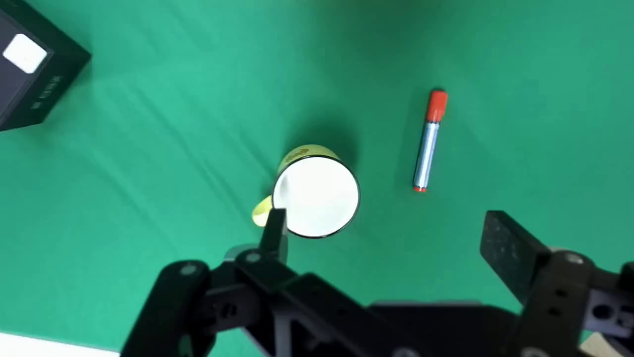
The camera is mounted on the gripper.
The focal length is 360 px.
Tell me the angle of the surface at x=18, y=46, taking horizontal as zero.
Approx. 5°.

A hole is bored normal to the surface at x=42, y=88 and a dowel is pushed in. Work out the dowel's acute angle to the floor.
Approx. 0°.

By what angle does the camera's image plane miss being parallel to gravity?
Approx. 72°.

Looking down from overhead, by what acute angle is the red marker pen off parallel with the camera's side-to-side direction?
Approx. 82°.

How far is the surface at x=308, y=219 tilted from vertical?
Approx. 37°.

